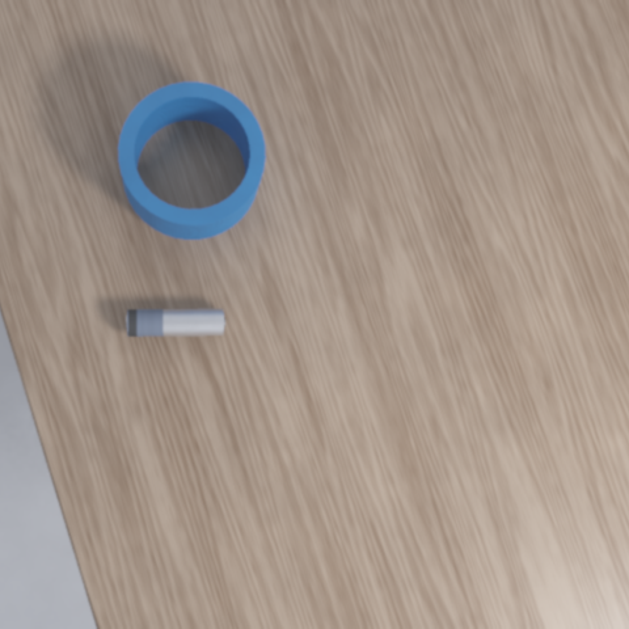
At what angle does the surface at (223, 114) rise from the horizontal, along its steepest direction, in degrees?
89°
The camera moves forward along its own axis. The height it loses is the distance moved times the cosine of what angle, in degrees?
11°
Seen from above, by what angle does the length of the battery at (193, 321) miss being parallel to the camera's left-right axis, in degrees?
2°
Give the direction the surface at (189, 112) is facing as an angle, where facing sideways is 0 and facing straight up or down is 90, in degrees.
0°
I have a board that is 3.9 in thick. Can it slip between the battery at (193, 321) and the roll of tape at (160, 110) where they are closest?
no
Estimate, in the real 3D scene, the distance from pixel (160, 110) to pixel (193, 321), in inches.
5.6 in
